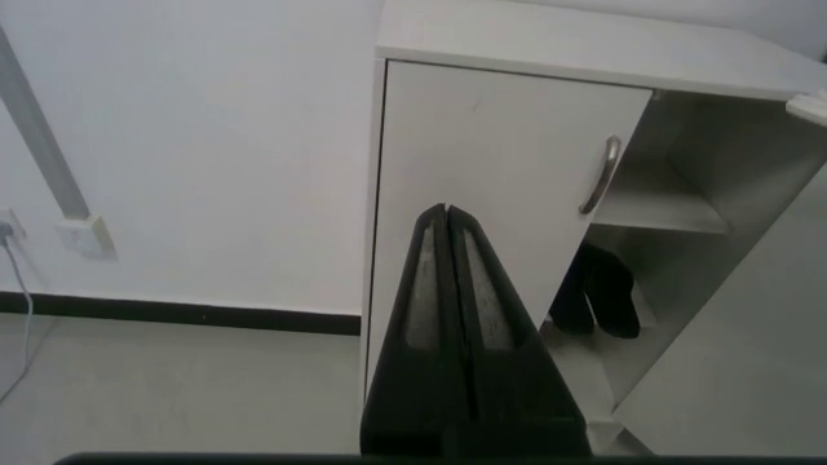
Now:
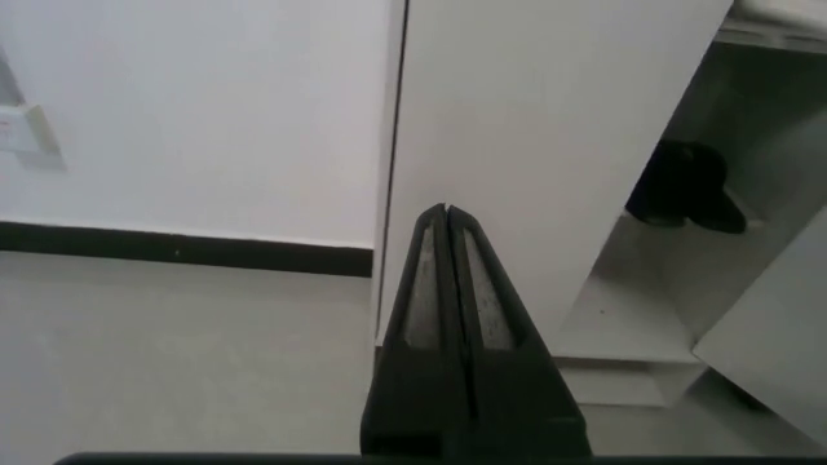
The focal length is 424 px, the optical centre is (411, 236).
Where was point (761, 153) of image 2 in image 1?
[658, 269]
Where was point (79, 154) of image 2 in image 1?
[129, 249]
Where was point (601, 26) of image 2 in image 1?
[508, 245]
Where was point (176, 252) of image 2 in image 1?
[203, 318]
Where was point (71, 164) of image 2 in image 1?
[122, 256]
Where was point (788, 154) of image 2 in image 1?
[672, 277]
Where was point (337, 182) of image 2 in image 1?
[336, 269]
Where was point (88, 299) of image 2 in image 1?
[134, 359]
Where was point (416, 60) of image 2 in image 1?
[388, 266]
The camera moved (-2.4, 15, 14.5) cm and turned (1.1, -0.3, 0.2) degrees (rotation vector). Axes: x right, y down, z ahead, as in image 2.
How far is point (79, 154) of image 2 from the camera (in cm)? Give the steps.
In image 1: (129, 249)
Lens distortion: small
Corrected for the turn = (129, 249) rotated by (-1.1, 0.3, -0.2) degrees = (132, 258)
Shift in y = 258 - 154 = 104 px
Pixels from centre = 258 - 236 = 22 px
Depth = (focal length × move down - pixels from centre × move ahead) / shift = (424 × 15 - 22 × 14.5) / 104 = (6360 - 319) / 104 = 6041 / 104 = 58.1 cm
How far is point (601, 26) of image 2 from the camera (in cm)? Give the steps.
In image 1: (508, 245)
Lens distortion: small
Corrected for the turn = (508, 245) rotated by (-1.1, 0.3, -0.2) degrees = (510, 253)
Shift in y = 253 - 26 = 227 px
Pixels from centre = 253 - 236 = 17 px
Depth = (focal length × move down - pixels from centre × move ahead) / shift = (424 × 15 - 17 × 14.5) / 227 = (6360 - 246.5) / 227 = 6113.5 / 227 = 26.9 cm
